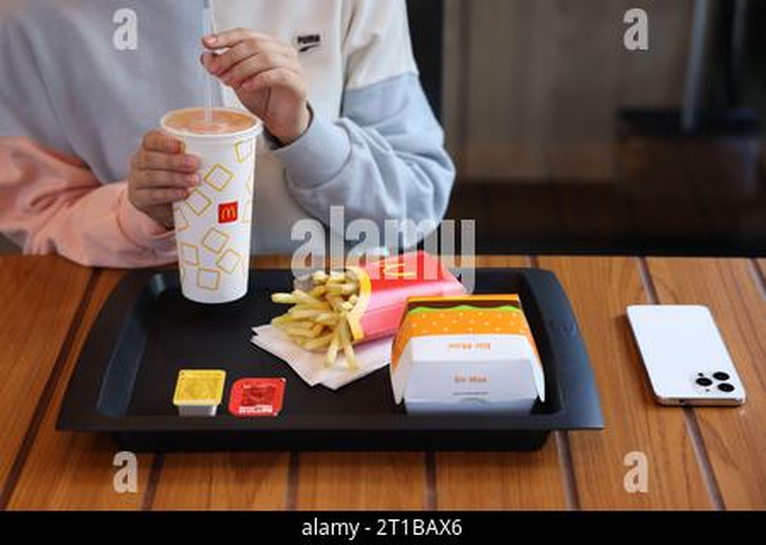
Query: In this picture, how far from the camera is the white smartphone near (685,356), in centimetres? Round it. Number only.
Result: 141
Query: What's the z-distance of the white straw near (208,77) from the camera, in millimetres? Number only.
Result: 1471
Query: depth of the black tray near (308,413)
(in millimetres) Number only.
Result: 1321
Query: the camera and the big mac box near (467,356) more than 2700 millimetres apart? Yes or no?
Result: no
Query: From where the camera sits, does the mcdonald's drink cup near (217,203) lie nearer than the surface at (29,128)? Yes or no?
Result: yes
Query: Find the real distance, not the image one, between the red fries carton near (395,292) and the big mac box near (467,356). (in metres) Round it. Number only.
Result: 0.13
